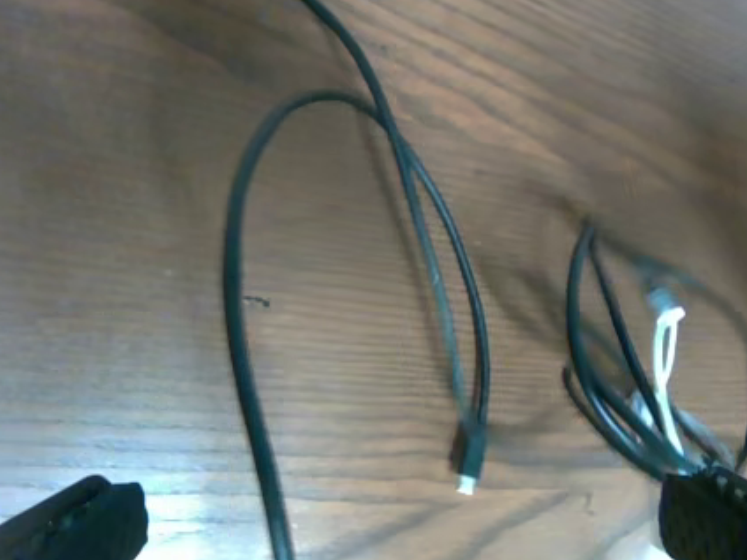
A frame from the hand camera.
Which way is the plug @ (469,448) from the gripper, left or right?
I'd say right.
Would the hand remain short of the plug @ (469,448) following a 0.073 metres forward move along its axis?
yes
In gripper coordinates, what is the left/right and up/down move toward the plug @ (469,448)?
The gripper should go 0.034 metres right and 0.119 metres down.
